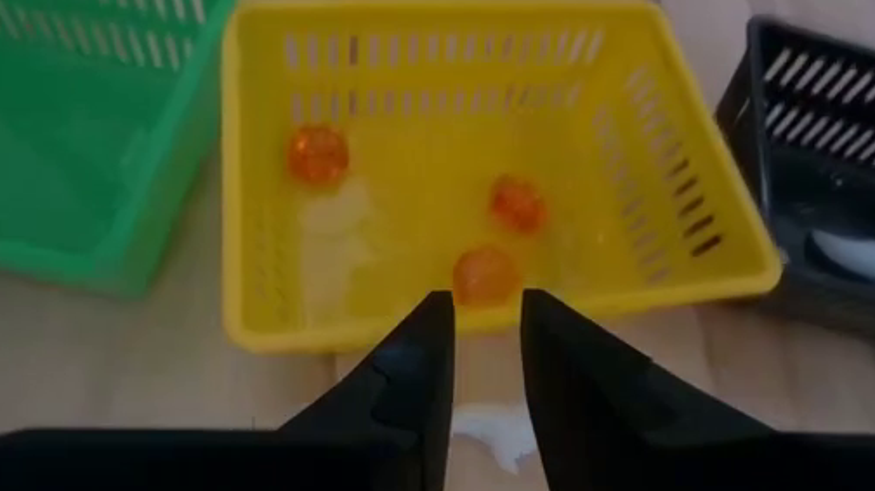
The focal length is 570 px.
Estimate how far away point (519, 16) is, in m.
0.198
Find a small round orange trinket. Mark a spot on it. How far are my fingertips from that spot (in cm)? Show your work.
Where the fingertips would meet: pixel (483, 313), depth ≈ 10.9 cm
Small round orange trinket: pixel (481, 288), depth ≈ 19.6 cm
Forward = object depth - fingertip depth = 19.6 - 10.9 = 8.7 cm
Right of the fingertips ≈ 0.8 cm
Down from the fingertips ≈ 0.6 cm
Total distance = √(forward² + right² + down²) = √(8.7² + 0.8² + 0.6²) = 8.8 cm
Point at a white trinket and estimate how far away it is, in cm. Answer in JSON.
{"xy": [860, 255], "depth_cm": 22.9}
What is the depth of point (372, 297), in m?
0.196
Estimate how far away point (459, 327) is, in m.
0.143
